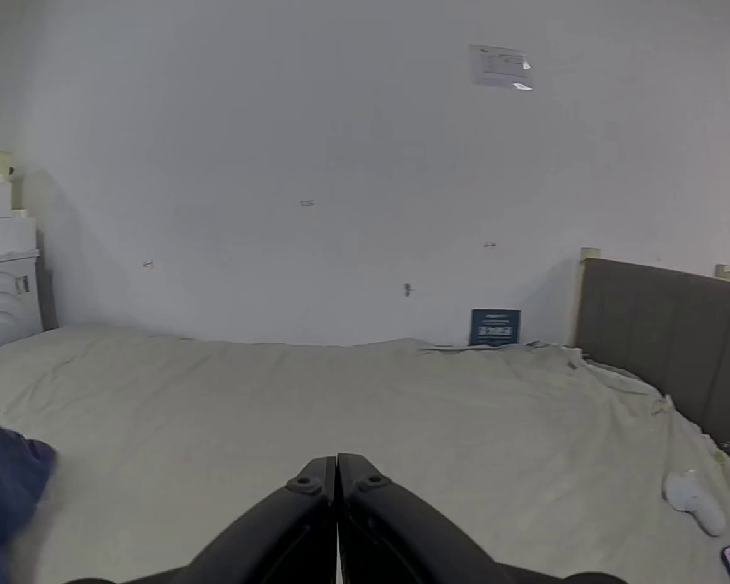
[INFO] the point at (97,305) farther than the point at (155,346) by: 228 mm
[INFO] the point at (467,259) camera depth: 1154 mm
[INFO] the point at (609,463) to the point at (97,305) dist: 1757 mm
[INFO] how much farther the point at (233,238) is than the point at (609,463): 739 mm
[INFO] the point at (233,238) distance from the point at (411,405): 844 mm
